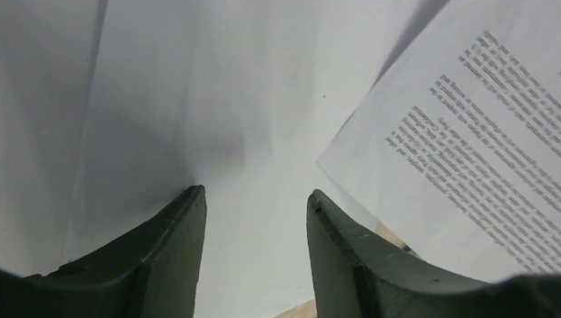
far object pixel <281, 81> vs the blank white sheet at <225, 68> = Pixel <281, 81>
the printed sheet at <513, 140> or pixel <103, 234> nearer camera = Pixel <103, 234>
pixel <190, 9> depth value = 11.7 centimetres
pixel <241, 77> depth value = 14.2 centimetres
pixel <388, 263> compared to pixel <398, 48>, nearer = Pixel <388, 263>
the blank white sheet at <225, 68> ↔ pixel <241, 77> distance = 0.9 centimetres
